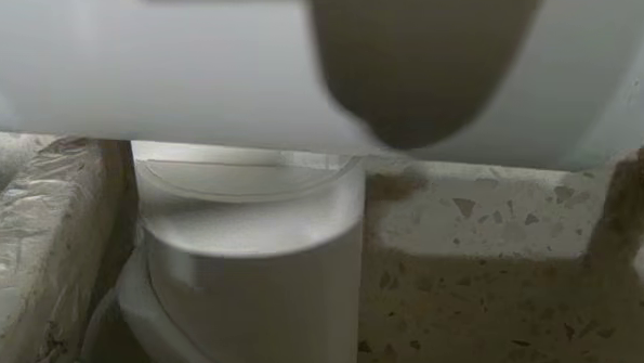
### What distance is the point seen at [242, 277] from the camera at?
10.3cm

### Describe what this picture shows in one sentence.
A blurry close-up shows a white rounded container below a large pale surface with a dark rounded shape in front of it, beside a plastic-wrapped item and a speckled stone-like floor.

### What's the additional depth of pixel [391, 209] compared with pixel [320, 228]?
3.4cm

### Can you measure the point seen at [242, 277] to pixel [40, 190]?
3.2cm

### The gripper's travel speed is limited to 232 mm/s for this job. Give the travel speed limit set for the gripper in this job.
The gripper's travel speed limit is 232 mm/s.

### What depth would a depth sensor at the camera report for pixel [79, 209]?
10.3cm

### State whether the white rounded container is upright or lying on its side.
Upright

